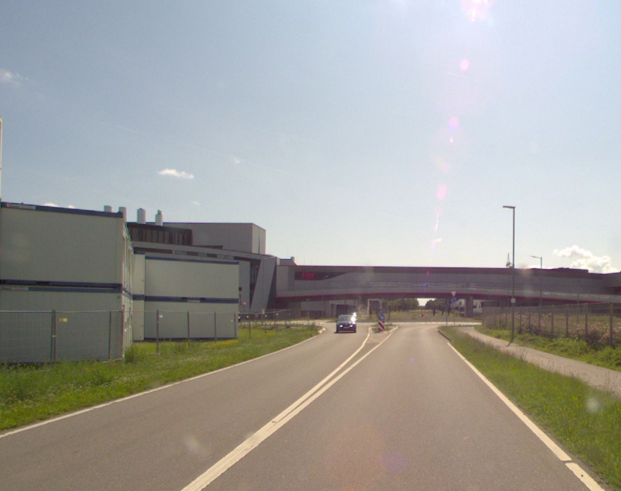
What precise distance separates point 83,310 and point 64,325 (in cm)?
80

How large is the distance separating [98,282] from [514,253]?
21.2 m

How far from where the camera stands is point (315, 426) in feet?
21.6

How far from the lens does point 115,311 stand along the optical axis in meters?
20.3

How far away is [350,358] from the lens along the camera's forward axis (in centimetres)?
1676

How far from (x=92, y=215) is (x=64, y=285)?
8.89 ft

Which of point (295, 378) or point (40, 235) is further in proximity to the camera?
point (40, 235)

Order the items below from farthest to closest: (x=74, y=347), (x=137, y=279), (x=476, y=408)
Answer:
(x=137, y=279) > (x=74, y=347) > (x=476, y=408)

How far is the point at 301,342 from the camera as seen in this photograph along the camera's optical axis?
27454 millimetres

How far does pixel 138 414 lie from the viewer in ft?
26.8

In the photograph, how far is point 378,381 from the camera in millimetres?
10755

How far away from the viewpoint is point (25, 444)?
660 centimetres

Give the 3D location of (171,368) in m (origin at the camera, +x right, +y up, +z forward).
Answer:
(-3.37, -3.13, 13.36)

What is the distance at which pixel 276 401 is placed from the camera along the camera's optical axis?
884cm

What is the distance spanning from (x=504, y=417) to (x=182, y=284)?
32663 mm

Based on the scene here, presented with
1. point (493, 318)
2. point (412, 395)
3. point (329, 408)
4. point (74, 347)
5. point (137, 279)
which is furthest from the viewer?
point (493, 318)

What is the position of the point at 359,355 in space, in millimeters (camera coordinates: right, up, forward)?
(1889, -4026, 18251)

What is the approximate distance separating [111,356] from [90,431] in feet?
32.2

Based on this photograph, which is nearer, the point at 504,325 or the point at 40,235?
the point at 40,235

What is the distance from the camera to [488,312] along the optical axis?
4368 cm

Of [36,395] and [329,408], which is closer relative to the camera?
[329,408]

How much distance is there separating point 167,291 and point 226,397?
28291 mm

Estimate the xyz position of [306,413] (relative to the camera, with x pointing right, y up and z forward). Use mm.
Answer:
(-17, -2546, 7580)
